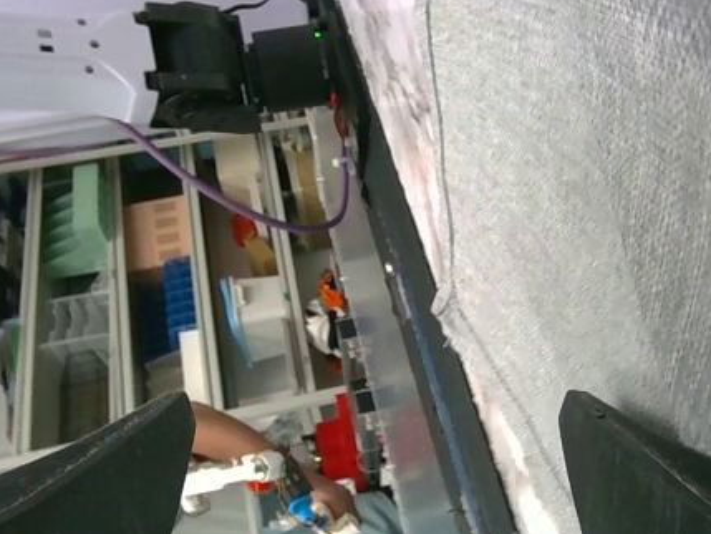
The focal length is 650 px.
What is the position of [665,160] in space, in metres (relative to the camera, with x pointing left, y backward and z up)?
(-0.055, -0.113, 0.019)

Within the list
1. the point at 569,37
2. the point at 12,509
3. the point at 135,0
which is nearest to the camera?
the point at 12,509

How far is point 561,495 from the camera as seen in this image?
0.199m

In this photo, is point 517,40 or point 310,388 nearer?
point 517,40

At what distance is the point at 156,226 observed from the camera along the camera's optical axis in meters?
2.762

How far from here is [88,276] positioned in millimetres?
2723

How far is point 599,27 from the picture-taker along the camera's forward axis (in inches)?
5.02

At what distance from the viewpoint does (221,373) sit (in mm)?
2384

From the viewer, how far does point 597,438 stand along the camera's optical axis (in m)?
0.120

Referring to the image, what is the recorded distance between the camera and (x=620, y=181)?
0.424 feet

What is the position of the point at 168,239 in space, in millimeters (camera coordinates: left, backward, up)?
(757, -2716, 106)

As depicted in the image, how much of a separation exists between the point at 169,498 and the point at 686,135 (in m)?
0.121

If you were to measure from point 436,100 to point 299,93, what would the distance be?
0.279 m

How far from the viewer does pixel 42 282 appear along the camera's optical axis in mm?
2581

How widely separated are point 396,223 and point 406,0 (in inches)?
6.33

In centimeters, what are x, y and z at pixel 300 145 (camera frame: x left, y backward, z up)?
(23.7, -295.9, 53.4)

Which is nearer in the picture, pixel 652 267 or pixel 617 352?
pixel 652 267

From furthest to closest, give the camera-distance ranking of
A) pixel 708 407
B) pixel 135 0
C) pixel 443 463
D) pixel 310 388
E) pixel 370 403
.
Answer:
pixel 310 388 > pixel 370 403 > pixel 135 0 > pixel 443 463 > pixel 708 407

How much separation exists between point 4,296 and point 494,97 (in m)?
2.866

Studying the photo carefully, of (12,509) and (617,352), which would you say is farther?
(617,352)

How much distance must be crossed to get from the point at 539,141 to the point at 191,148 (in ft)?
9.579

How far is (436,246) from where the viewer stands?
0.319 meters

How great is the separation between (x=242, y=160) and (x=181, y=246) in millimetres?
488
